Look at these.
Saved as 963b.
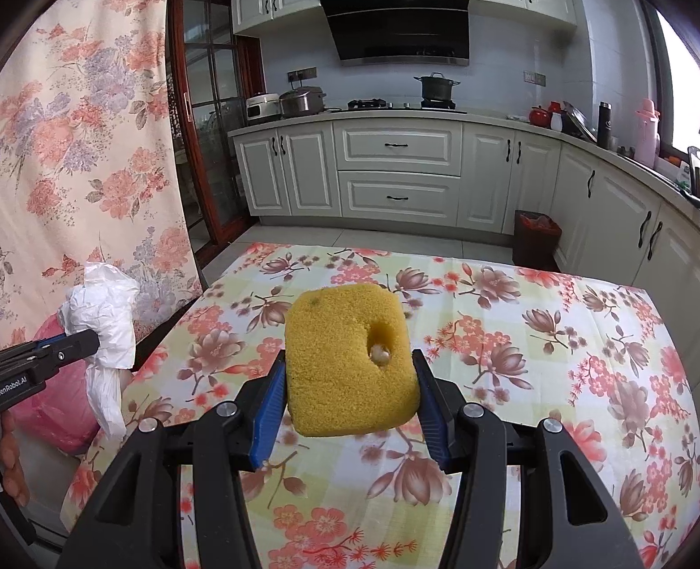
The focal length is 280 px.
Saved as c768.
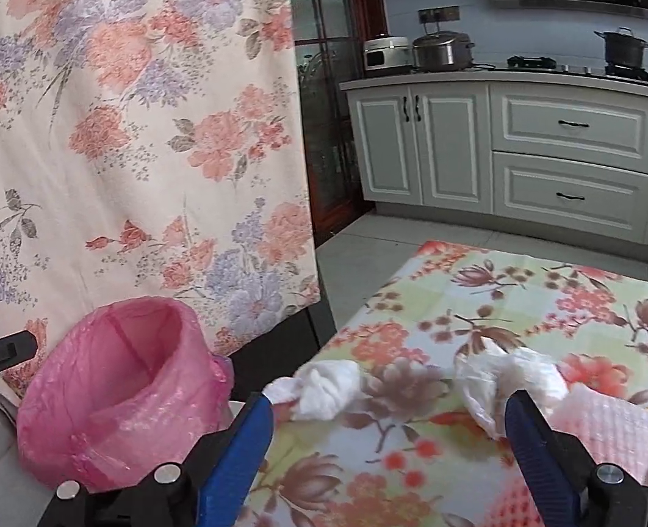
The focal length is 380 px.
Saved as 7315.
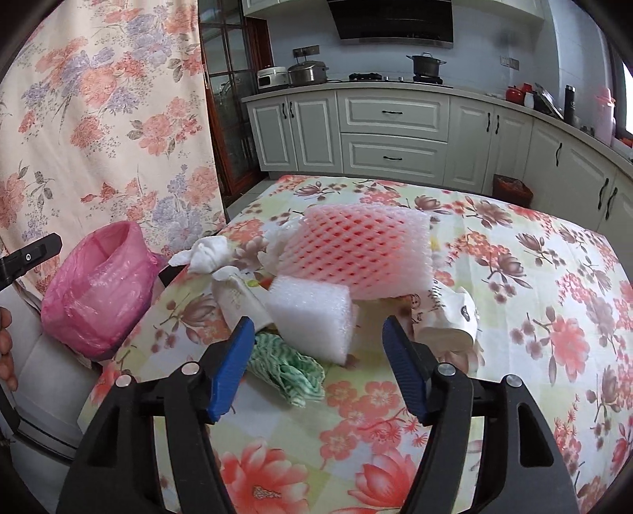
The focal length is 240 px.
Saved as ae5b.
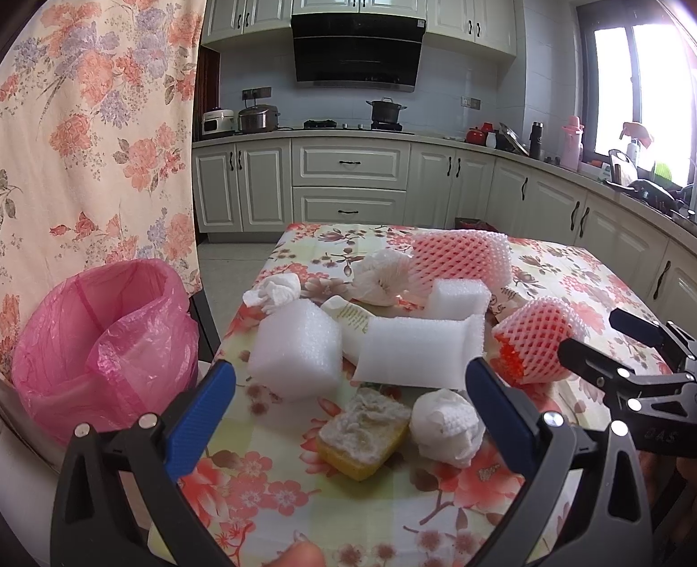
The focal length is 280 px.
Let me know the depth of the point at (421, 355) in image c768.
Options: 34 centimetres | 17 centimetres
34 centimetres
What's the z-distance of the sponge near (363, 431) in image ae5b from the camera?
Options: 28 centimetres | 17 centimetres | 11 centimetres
17 centimetres
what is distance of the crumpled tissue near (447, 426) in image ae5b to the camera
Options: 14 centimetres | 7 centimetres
14 centimetres
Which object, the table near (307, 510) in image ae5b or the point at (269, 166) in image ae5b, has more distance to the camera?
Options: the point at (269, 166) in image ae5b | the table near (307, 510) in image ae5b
the point at (269, 166) in image ae5b
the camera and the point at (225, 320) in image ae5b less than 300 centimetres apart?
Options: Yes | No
Yes
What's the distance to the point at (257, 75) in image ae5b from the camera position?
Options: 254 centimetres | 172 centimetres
172 centimetres
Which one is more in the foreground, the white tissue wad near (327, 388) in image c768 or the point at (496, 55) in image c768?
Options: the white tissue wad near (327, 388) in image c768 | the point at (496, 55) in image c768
the white tissue wad near (327, 388) in image c768
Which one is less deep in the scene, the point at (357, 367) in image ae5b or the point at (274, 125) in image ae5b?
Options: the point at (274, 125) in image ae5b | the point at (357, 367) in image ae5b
the point at (357, 367) in image ae5b
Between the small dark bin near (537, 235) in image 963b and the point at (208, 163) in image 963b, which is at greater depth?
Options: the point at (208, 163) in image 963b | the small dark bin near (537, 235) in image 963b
the point at (208, 163) in image 963b
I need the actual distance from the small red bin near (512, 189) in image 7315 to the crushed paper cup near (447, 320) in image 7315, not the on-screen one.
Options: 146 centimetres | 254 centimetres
146 centimetres
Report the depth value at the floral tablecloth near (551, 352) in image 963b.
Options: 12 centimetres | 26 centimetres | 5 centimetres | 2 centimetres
26 centimetres
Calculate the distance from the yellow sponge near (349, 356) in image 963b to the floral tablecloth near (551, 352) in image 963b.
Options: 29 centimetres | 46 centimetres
29 centimetres
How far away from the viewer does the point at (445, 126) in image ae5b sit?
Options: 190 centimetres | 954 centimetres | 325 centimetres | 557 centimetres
190 centimetres
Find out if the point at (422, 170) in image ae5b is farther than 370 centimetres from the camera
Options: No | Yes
No
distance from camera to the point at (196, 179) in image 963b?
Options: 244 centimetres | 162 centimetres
162 centimetres
